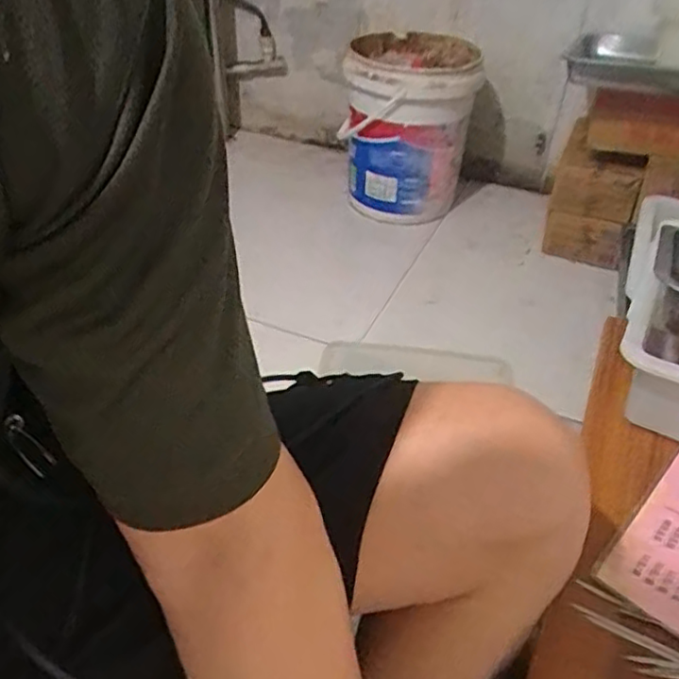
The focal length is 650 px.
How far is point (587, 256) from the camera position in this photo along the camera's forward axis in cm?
142.9

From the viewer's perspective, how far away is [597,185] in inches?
48.30

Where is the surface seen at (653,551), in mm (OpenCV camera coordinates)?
(247, 167, 513)

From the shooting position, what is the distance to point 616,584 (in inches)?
19.29

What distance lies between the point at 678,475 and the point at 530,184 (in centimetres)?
116.1

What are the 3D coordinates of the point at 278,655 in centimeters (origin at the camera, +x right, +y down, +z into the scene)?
(-2.8, 14.5, 29.8)

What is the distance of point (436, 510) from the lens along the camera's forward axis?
14.31 inches

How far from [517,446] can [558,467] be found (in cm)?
2.4

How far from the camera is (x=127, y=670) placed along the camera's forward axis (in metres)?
0.361

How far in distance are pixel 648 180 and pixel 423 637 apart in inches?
50.16

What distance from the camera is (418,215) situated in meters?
1.438

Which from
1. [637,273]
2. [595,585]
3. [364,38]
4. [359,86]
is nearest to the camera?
[595,585]

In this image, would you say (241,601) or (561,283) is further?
(561,283)

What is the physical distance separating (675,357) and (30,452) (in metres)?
0.499

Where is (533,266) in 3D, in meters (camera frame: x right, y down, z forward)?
(0.397, -0.149, 1.336)

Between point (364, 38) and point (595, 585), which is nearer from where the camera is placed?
point (595, 585)

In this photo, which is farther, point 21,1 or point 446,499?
point 446,499

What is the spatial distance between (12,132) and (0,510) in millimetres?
254

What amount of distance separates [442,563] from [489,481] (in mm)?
62

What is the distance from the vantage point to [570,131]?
1406mm

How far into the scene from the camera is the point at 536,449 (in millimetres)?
350

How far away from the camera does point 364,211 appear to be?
1515mm

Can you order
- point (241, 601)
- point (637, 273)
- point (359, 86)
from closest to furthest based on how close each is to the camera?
point (241, 601)
point (637, 273)
point (359, 86)
